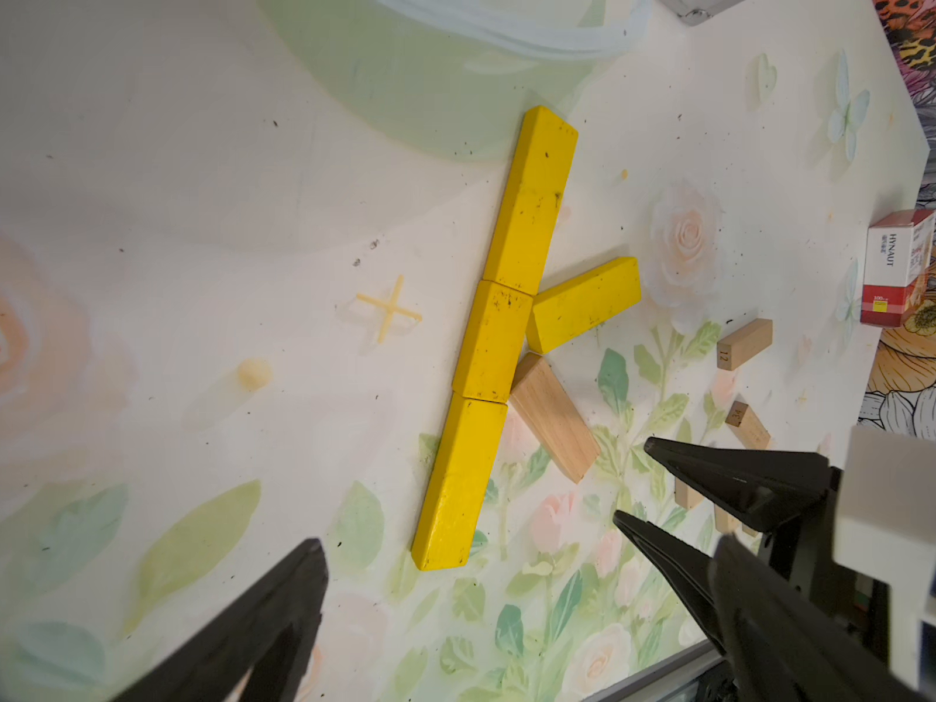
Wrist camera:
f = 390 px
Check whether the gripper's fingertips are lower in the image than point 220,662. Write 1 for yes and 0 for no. 0
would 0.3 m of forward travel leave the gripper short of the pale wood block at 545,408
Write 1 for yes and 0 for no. 0
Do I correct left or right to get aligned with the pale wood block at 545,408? right
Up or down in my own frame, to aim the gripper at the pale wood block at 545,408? down
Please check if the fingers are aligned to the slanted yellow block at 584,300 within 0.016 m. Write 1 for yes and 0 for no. 0
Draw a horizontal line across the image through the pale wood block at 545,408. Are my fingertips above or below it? below
